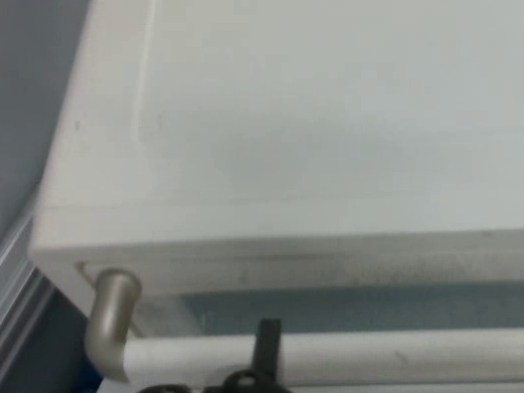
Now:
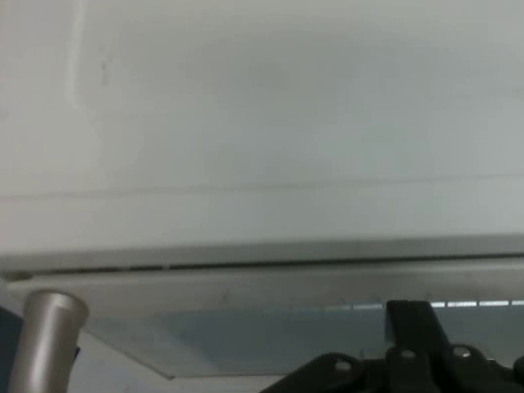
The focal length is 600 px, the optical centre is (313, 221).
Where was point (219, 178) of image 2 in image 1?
[240, 191]
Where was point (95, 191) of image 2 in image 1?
[153, 199]
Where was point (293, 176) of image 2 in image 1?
[292, 189]
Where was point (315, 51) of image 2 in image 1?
[309, 106]
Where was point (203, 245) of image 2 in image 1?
[228, 234]
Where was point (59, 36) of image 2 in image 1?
[127, 95]
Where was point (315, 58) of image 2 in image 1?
[309, 111]
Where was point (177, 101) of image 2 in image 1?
[211, 140]
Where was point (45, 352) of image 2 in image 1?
[112, 312]
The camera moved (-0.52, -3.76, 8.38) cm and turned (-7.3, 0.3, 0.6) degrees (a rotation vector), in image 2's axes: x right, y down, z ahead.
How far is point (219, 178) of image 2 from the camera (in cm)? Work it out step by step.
Same point in image 1: (240, 191)
Lens distortion: small
With the camera's turn undone = (240, 191) rotated by (7.3, -0.3, -0.6) degrees = (235, 114)
Parallax in y = 114 - 178 = -64 px
Pixels from centre = 114 - 221 = -107 px
Depth = (focal length * move down - pixels from centre * move ahead) / parallax = (600 * (-3.76) - (-107) * 8.38) / (-64) = (-2256 - (-896.66)) / (-64) = -1359.34 / (-64) = 21.2 cm
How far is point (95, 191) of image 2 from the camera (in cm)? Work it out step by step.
Same point in image 1: (153, 199)
Lens distortion: small
With the camera's turn undone = (153, 199) rotated by (7.3, -0.3, -0.6) degrees = (147, 123)
Parallax in y = 123 - 191 = -68 px
Pixels from centre = 123 - 221 = -98 px
Depth = (focal length * move down - pixels from centre * move ahead) / parallax = (600 * (-3.76) - (-98) * 8.38) / (-68) = (-2256 - (-821.24)) / (-68) = -1434.76 / (-68) = 21.1 cm
